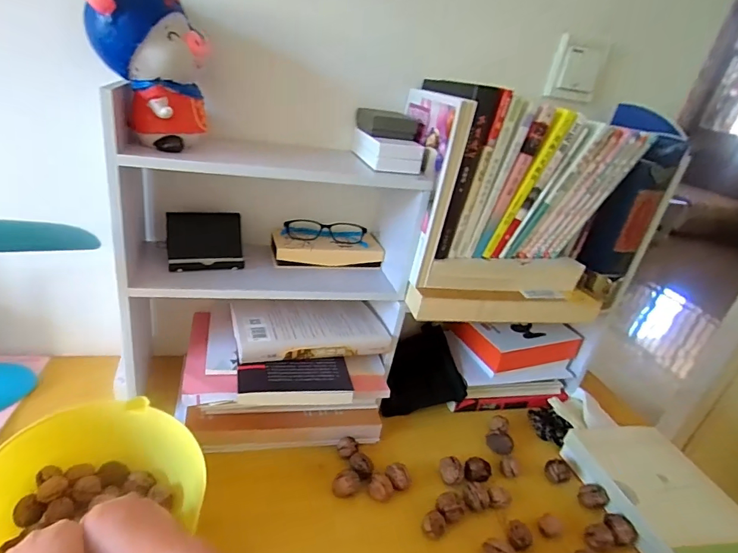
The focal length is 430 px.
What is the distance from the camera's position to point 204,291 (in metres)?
0.584

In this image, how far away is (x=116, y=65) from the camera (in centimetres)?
43.5

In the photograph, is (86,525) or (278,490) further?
(278,490)

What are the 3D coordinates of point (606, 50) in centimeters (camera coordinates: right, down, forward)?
(36.2, -34.9, 71.3)

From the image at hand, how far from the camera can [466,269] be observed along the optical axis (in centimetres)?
62.2

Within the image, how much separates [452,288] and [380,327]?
0.121 metres

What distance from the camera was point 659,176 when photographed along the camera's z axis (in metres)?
0.628

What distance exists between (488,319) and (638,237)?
10.46 inches

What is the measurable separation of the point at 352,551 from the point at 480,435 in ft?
1.009

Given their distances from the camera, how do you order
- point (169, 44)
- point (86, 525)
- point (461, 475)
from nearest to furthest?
point (86, 525)
point (169, 44)
point (461, 475)

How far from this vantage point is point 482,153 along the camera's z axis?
1.826 feet

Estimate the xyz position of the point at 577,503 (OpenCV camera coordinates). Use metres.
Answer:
(0.292, 0.321, 0.645)

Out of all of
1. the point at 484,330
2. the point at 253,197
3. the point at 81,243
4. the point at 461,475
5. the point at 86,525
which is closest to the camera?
the point at 86,525

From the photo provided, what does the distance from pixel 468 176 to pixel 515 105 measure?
0.096 meters

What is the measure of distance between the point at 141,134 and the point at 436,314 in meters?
0.426

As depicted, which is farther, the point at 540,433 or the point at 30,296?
the point at 540,433

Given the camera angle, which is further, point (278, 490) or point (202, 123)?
point (278, 490)

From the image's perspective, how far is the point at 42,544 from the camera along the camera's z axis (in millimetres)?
317

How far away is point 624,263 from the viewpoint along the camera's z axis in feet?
2.297

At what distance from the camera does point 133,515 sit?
1.110 feet

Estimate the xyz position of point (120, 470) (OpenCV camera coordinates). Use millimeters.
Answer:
(-300, 234, 494)

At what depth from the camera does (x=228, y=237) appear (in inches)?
23.70

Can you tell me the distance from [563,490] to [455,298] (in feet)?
1.098
